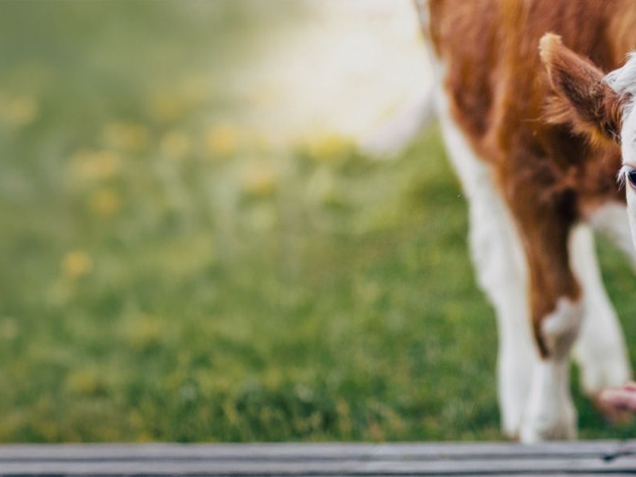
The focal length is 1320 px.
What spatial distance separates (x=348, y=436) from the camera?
4061 millimetres

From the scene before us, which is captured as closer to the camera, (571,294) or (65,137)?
(571,294)

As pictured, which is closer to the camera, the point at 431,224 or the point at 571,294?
the point at 571,294

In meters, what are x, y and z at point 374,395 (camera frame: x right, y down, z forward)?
(0.19, 0.52, 4.38)

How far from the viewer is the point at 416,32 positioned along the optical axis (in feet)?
18.3

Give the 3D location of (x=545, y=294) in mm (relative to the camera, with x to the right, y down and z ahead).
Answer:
(597, 147, 3429)

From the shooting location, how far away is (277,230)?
6319 millimetres

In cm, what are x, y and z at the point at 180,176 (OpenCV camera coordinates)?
(-71, -32, 691)

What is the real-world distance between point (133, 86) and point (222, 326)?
11.9ft

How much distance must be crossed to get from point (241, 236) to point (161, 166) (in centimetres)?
86

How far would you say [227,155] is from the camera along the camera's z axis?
6.87m

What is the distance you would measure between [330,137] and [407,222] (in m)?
0.93

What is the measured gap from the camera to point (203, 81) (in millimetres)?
8505

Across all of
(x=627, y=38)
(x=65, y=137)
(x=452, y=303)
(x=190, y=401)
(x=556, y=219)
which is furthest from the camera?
(x=65, y=137)

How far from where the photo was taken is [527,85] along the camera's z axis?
297 centimetres

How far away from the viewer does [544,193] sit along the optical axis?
3.13 meters

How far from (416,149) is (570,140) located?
4.26 m

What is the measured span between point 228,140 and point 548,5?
13.1 ft

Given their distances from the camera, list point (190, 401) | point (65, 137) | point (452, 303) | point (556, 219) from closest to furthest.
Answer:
point (556, 219) → point (190, 401) → point (452, 303) → point (65, 137)

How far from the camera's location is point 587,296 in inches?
162

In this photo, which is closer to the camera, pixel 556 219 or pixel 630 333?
pixel 556 219

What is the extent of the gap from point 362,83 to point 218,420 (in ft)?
12.5

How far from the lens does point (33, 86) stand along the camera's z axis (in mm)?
8324
